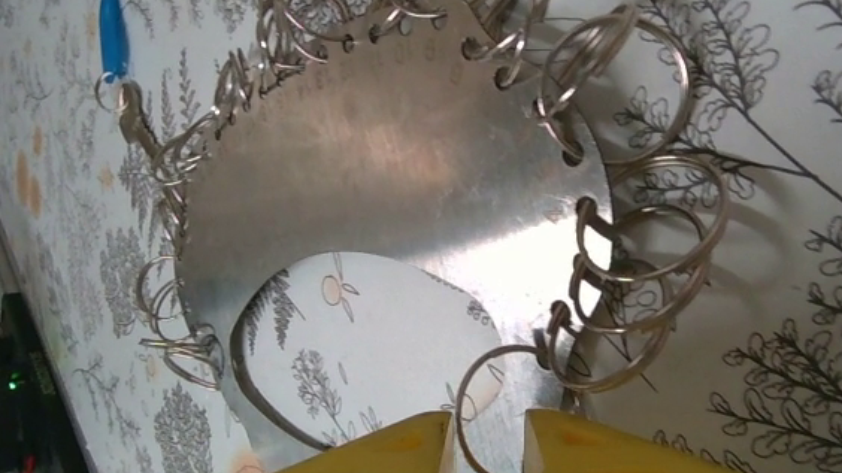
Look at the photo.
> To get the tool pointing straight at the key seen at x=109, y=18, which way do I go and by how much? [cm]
I'd say 16.8 cm to the left and 4.2 cm up.
